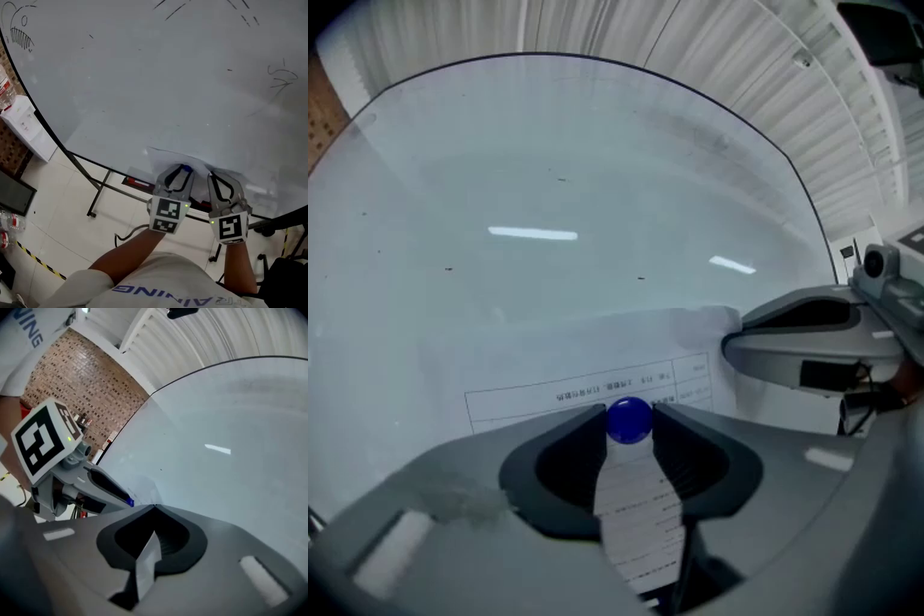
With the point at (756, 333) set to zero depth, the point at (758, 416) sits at 1.4 in.
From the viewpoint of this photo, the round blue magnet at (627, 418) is 4.0 in away.
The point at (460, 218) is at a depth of 3.9 in.
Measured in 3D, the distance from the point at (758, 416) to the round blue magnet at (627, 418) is 5.1 in.
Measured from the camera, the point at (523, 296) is 4.0 in away.
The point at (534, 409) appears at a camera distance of 3.4 in.
